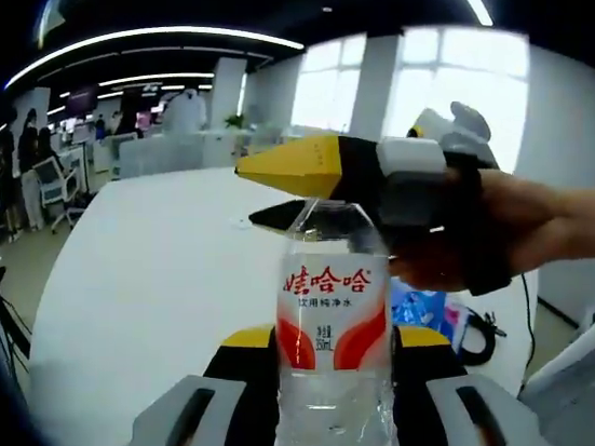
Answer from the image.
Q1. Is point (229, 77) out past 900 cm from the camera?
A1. No.

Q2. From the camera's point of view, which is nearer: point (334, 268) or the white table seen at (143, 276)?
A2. point (334, 268)

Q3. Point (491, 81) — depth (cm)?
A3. 139.0

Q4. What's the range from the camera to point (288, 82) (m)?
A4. 4.228

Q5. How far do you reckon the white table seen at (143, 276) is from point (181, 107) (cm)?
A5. 250.1

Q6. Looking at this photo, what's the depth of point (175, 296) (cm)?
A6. 28.5

